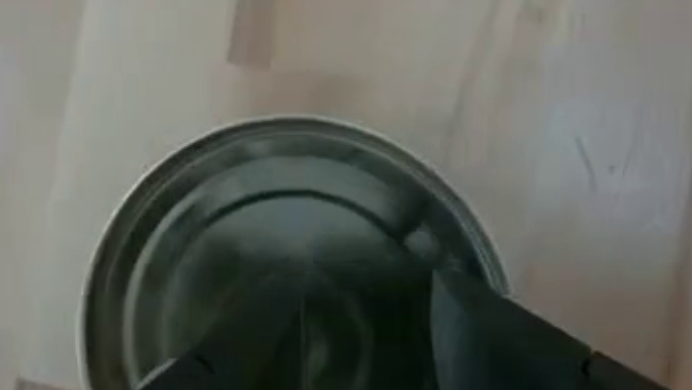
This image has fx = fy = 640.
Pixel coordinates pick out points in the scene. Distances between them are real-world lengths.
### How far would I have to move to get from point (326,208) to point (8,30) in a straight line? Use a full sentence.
A string stretched from point (326,208) to point (8,30) would measure 117 mm.

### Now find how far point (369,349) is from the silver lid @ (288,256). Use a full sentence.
The vector from the silver lid @ (288,256) to point (369,349) has a length of 24 mm.

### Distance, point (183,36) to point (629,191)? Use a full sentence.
The segment joining point (183,36) and point (629,191) has a length of 120 mm.

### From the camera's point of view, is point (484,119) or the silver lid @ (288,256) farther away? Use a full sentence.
Comparing the silver lid @ (288,256) with point (484,119), the object at greater depth is point (484,119).

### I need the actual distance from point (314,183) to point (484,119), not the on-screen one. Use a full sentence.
Point (314,183) and point (484,119) sit about 55 mm from each other.

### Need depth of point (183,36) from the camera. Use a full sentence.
In this image, the depth of point (183,36) is roughly 171 mm.

